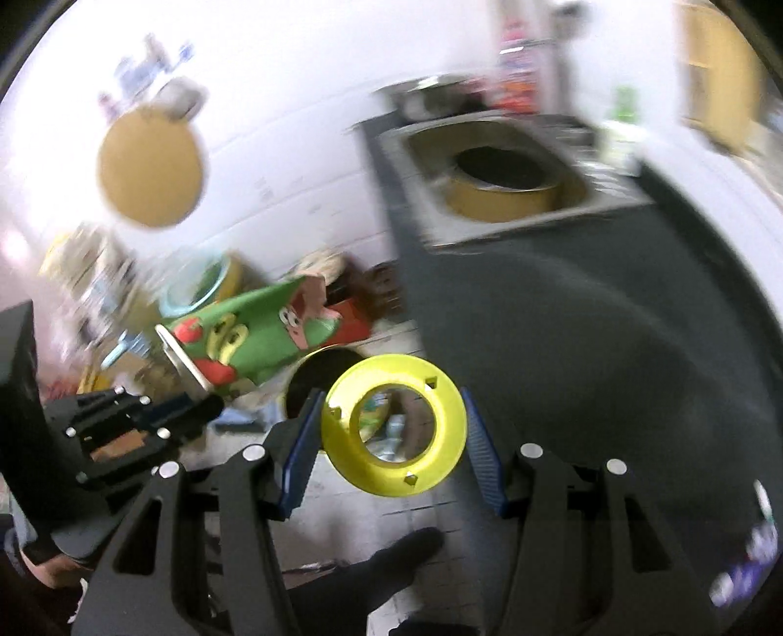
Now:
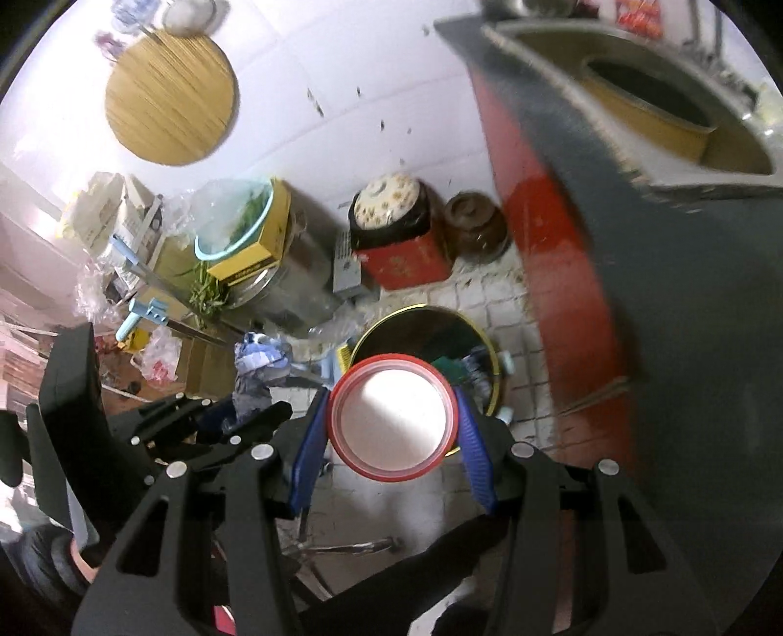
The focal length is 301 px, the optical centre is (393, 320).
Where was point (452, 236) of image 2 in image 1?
[371, 301]
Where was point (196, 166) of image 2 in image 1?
[167, 231]
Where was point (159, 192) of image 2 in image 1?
[133, 247]
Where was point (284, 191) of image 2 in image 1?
[238, 260]
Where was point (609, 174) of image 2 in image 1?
[421, 245]
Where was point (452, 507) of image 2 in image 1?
[387, 529]
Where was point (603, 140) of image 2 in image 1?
[425, 224]
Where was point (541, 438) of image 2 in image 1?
hidden
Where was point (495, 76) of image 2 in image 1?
[379, 184]
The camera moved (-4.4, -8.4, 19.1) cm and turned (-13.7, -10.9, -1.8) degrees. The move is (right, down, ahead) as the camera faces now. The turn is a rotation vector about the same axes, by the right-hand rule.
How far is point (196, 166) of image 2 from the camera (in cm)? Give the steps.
Same point in image 1: (167, 231)
Lens distortion: too large to triangulate
Depth by eye: about 75.2 cm
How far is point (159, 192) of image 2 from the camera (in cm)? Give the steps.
Same point in image 1: (133, 247)
Lens distortion: too large to triangulate
Depth by eye: about 80.7 cm
